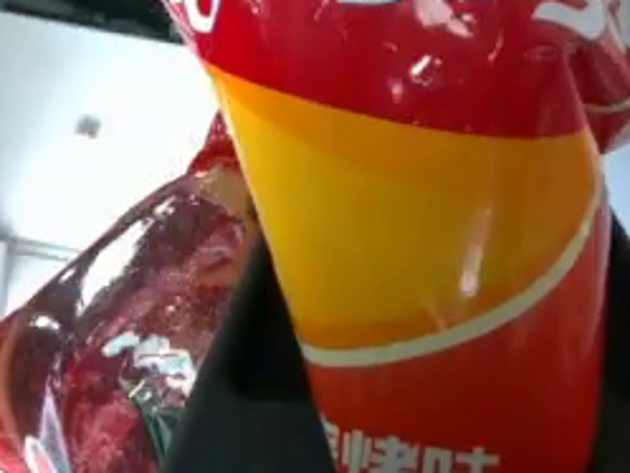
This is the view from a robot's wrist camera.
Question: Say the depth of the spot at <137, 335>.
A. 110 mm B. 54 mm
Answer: A. 110 mm

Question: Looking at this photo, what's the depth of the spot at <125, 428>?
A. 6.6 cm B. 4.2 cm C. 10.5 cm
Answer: C. 10.5 cm

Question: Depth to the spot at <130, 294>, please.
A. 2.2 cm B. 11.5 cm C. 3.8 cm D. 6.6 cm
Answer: B. 11.5 cm

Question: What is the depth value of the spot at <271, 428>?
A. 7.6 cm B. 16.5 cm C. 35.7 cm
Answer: A. 7.6 cm

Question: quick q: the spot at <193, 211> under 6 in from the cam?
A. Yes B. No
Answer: A. Yes

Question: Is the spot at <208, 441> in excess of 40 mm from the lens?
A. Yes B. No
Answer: A. Yes

